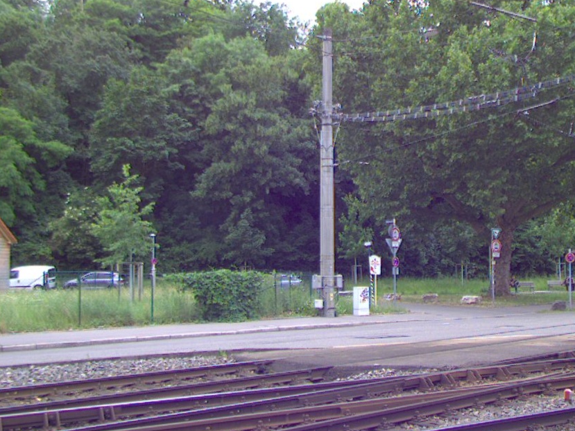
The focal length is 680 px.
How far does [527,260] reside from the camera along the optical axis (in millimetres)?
60587

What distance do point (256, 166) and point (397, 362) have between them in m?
48.4

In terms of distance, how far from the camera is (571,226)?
51.7 m

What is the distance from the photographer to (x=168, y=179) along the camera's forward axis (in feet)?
187

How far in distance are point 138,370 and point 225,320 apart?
448 inches

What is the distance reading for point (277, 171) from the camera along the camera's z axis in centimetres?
5231

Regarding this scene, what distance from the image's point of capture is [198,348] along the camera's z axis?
514 inches

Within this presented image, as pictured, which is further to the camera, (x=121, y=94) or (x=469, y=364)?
(x=121, y=94)

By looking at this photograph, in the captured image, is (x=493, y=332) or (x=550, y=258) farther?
(x=550, y=258)

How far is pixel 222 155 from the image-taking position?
54.5 meters

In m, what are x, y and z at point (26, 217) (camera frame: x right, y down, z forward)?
(-20.32, 0.22, 54.83)

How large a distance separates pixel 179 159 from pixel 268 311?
30.8m

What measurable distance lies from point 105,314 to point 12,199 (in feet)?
117

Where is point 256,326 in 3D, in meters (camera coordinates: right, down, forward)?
(-0.98, 3.38, 21.70)

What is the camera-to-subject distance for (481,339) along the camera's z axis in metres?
14.1

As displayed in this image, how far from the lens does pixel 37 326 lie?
20.5 metres

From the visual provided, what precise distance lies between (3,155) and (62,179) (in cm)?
661

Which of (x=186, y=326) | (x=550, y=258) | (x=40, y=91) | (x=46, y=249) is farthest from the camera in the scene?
(x=550, y=258)

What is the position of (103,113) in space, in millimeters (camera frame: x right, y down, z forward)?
(-14048, -7482, 53746)

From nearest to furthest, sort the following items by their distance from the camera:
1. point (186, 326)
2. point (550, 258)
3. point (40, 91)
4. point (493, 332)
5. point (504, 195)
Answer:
point (493, 332), point (186, 326), point (504, 195), point (40, 91), point (550, 258)

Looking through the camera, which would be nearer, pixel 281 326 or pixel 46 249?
pixel 281 326

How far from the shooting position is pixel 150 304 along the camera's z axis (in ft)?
80.3

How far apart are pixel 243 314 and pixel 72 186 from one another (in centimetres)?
3305
